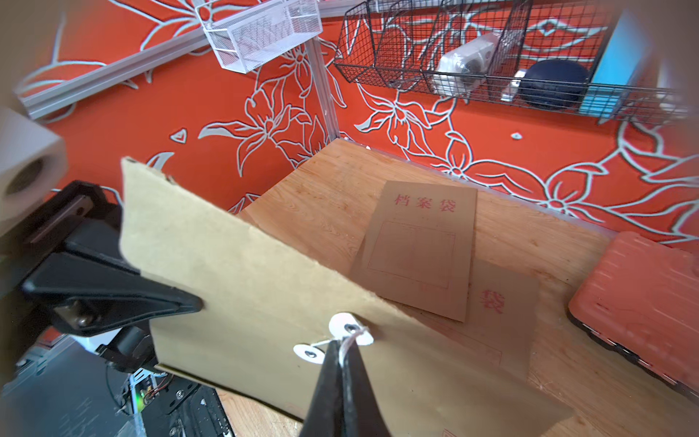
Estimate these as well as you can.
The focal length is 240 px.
The breadth of the brown paper file bag located at (x=418, y=239) is about 22.9 cm.
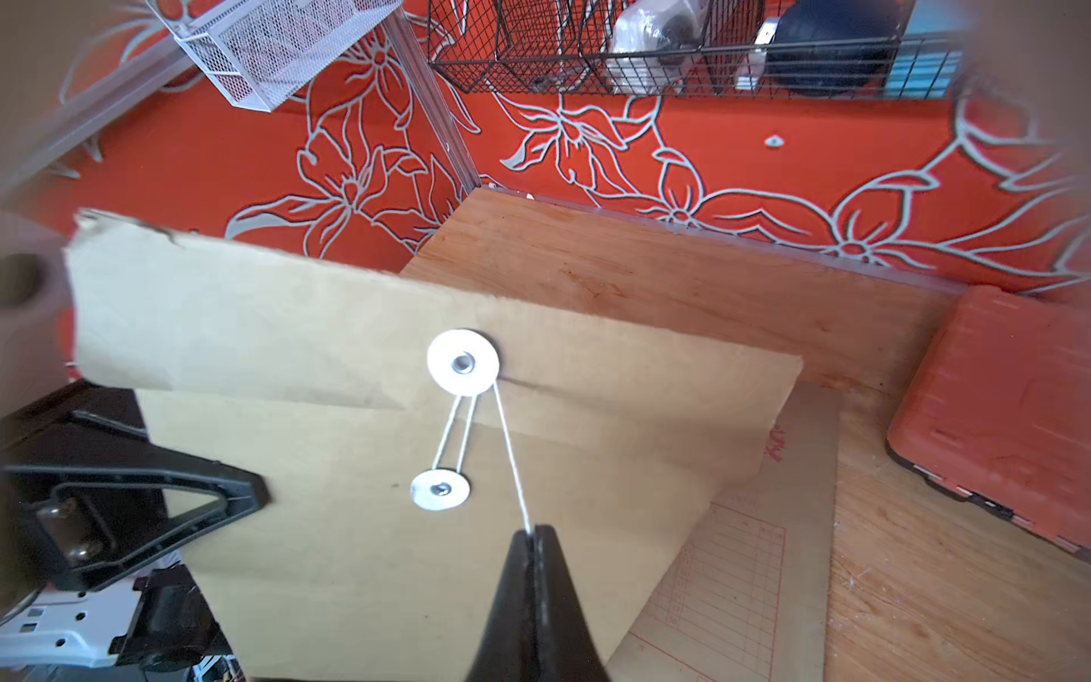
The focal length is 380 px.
The breadth of the white disc located at (x=463, y=361) is about 2.4 cm.
